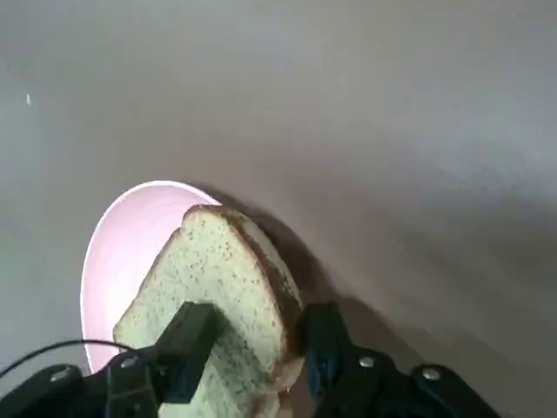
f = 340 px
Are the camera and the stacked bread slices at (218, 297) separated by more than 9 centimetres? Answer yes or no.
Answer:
Yes.
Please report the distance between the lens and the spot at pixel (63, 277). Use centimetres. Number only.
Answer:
34
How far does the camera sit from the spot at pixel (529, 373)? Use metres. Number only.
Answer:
0.14
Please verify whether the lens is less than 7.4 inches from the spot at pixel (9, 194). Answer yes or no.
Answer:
No.
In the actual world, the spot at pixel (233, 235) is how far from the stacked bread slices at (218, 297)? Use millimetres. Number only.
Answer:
31
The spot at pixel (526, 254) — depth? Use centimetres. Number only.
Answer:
14
